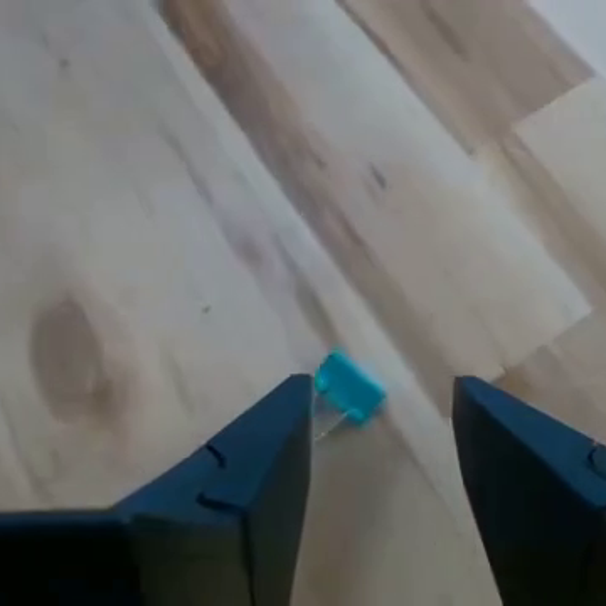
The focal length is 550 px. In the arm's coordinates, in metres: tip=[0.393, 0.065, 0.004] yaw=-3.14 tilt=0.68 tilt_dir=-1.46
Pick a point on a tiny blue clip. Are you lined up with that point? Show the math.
Tiny blue clip: at (349, 388)
Going straight down, the gripper lands at: (391, 405)
Gap right in the picture ≈ -0.009 m
Gap up in the picture ≈ 0.004 m
Picture right, in the arm's axes = (cos(yaw), sin(yaw)) = (cos(-3.14), sin(-3.14)) = (-1.000, -0.002)
Picture up, in the arm's axes = (-sin(yaw), cos(yaw)) = (0.002, -1.000)
Move = gap right × picture right + gap up × picture up = -0.009 × (-1.000, -0.002) + 0.004 × (0.002, -1.000) = (0.009, -0.004) m
Goal = tip + move = (0.393, 0.065) + (0.009, -0.004) = (0.402, 0.061) m
Distance to move = √(0.009² + (-0.004)²) = 0.010 m
Lined up (within 0.02 m)? 0.010 < 0.02, so yes
